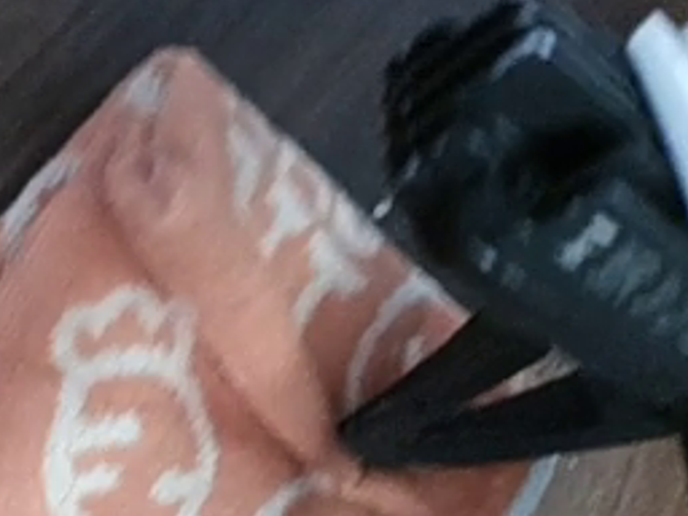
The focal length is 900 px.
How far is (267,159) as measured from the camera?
7.21 inches

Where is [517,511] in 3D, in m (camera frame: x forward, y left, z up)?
(0.225, -0.044, -0.066)

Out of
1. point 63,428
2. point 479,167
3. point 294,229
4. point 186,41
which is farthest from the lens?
point 186,41

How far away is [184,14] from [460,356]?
10.3cm

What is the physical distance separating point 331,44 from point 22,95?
0.282 ft

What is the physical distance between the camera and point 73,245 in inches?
6.79

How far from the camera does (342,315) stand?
19.3cm

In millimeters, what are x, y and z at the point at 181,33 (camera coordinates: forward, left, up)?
(208, 39, 53)

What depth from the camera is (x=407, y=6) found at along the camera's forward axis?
0.825 feet

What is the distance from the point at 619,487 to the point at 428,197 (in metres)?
0.212

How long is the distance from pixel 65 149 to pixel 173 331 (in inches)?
1.72

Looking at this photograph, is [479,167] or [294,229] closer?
[479,167]

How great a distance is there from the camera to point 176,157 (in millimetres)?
169

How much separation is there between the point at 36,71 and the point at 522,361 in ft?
0.390

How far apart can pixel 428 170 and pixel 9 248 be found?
106 millimetres

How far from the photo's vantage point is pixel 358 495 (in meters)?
0.201

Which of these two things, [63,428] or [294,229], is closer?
[63,428]

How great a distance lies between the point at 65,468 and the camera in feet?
0.530

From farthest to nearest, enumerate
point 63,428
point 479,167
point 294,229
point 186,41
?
point 186,41
point 294,229
point 63,428
point 479,167

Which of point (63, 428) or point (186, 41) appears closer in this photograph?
point (63, 428)

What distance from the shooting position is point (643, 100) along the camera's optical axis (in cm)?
9.3

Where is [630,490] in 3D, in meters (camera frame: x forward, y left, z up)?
(0.274, -0.091, -0.076)

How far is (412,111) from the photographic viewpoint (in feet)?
0.330
